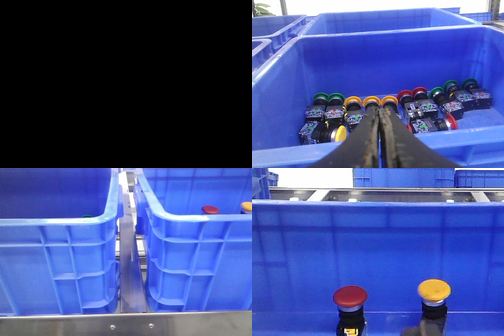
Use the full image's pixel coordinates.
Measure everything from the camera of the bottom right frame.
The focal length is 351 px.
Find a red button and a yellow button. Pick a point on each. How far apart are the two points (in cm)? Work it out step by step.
Red button: at (350, 297), depth ≈ 40.3 cm
Yellow button: at (434, 290), depth ≈ 40.8 cm
Difference across the image ≈ 9.7 cm
Depth difference = 40.8 - 40.3 = 0.5 cm
Straight-line distance = √(difference across the image² + depth difference²) = √(9.7² + 0.5²) = 9.7 cm
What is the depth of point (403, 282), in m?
0.480
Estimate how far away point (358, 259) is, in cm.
46.4
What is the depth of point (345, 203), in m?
0.439
